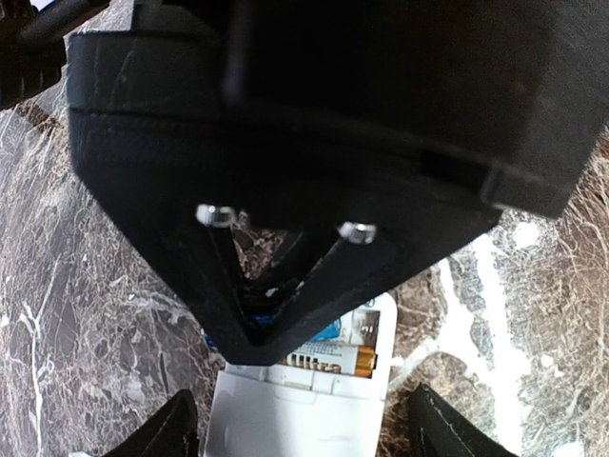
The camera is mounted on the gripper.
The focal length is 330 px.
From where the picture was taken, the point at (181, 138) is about 0.04 meters away.
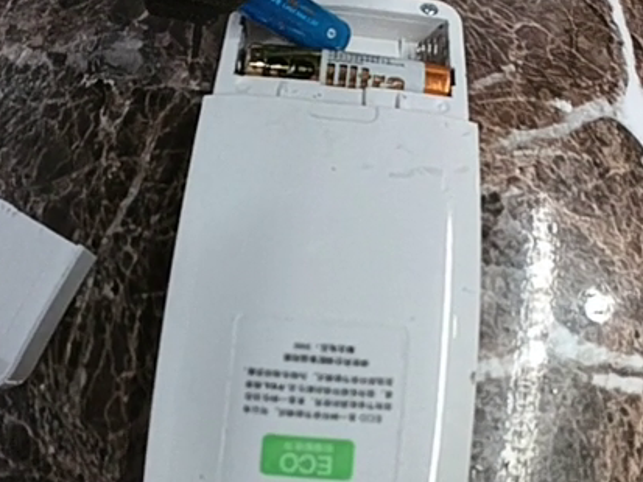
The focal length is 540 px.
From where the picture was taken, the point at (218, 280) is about 0.09 meters away.
